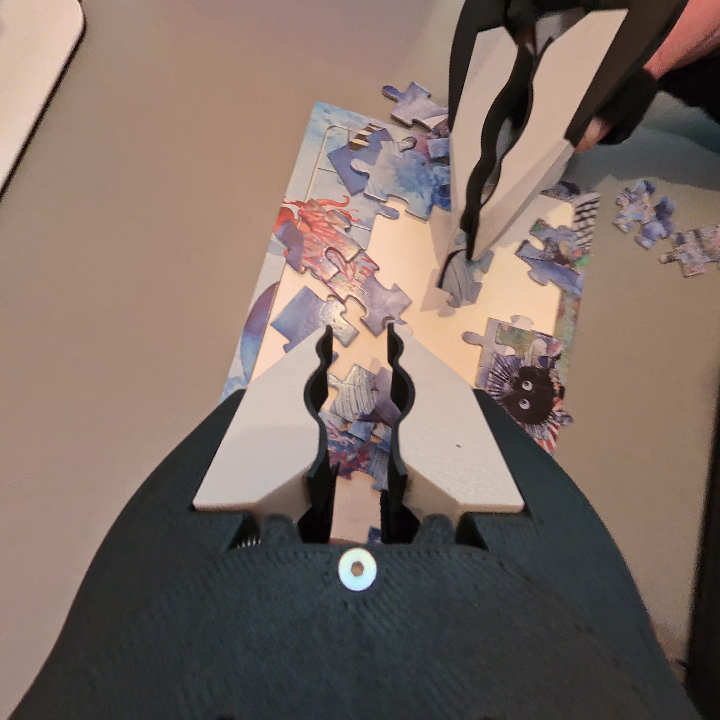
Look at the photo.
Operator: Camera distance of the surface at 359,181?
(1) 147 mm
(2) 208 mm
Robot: 2
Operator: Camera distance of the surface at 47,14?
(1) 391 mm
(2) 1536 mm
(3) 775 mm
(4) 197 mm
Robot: 4
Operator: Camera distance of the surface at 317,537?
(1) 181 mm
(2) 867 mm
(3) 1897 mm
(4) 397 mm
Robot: 1
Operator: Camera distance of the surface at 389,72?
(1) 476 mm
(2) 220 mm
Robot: 2
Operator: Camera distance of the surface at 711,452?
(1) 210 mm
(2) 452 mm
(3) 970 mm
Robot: 1
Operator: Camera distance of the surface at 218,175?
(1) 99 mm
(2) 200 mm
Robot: 2
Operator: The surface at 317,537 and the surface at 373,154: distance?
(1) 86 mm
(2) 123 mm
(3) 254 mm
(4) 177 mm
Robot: 3
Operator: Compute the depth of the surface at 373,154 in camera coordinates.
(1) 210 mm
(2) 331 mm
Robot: 1
